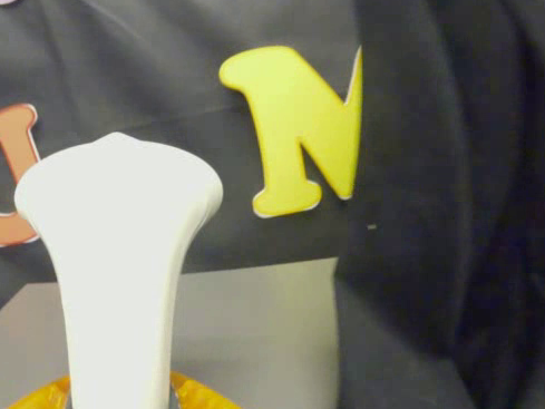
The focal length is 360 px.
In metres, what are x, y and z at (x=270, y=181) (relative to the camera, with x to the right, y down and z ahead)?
(-0.003, -0.044, 0.607)

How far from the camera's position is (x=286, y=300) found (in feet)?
1.260

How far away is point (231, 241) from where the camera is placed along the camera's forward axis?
62.5cm

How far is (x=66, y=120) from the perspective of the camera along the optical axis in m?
0.496

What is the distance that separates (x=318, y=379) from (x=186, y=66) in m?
0.507

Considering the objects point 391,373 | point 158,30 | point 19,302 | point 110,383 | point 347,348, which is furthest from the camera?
point 158,30

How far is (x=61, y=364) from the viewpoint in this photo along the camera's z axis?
0.915ft

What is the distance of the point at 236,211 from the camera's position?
0.609 metres

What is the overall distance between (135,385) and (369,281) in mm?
194

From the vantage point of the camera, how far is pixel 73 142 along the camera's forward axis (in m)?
0.511

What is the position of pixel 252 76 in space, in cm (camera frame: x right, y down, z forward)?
(-1.6, -23.2, 54.4)

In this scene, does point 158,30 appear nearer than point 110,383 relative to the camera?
No

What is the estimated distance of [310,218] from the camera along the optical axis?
25.44 inches

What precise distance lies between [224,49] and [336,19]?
21.9 cm

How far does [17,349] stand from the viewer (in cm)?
29.8

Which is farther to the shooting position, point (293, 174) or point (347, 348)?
point (293, 174)

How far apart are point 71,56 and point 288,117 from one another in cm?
36.6

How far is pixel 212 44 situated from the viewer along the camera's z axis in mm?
514

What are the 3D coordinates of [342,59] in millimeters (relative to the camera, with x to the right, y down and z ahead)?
(146, -279, 569)

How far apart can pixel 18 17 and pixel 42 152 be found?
29.1 cm

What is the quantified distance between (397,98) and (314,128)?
1.321ft

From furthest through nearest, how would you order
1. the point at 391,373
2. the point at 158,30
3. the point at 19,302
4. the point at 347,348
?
the point at 158,30, the point at 19,302, the point at 347,348, the point at 391,373

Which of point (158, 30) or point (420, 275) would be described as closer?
point (420, 275)
